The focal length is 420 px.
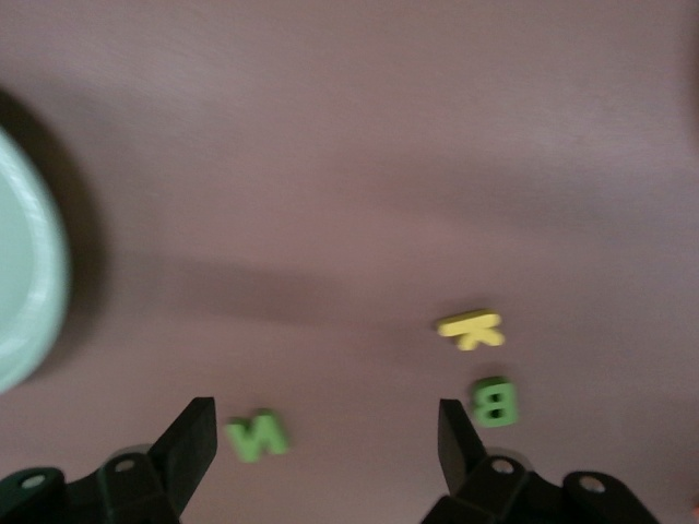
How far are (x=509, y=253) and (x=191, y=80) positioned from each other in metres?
0.198

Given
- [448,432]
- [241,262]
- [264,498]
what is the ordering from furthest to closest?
[264,498] → [241,262] → [448,432]

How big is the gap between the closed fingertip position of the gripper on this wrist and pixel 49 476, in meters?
0.090

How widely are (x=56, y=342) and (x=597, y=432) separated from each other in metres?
0.357

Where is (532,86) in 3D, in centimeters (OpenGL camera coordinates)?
(9.3, 9.4, -21.9)

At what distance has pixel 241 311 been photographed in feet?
0.842

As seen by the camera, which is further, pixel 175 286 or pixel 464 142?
pixel 175 286

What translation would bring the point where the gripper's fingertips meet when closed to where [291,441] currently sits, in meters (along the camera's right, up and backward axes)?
(-0.031, -0.056, -0.120)

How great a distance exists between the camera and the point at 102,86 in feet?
0.720

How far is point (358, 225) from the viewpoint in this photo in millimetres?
241

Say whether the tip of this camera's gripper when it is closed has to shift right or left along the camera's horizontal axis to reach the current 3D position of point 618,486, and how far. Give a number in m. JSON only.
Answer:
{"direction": "right", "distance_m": 0.073}

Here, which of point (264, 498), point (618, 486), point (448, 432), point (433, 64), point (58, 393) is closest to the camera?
point (618, 486)

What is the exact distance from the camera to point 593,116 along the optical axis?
223mm

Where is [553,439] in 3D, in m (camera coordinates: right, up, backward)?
(0.135, -0.117, -0.283)

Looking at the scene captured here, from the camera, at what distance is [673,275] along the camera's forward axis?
0.249 meters

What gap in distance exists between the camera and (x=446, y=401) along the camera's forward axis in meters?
0.148

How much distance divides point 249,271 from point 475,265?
0.435ft

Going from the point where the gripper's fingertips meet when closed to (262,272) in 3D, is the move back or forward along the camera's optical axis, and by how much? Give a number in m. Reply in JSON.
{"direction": "forward", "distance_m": 0.085}

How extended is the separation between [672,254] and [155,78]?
304 millimetres

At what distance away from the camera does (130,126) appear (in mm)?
225

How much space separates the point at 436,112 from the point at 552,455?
23.9 cm

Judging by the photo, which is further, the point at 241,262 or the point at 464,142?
the point at 241,262

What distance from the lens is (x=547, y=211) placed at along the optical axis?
9.37 inches

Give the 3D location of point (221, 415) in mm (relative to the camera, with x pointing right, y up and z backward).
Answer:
(-87, -98, -279)

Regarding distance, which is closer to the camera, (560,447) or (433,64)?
(433,64)

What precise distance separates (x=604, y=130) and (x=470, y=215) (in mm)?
83

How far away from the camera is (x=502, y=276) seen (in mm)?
249
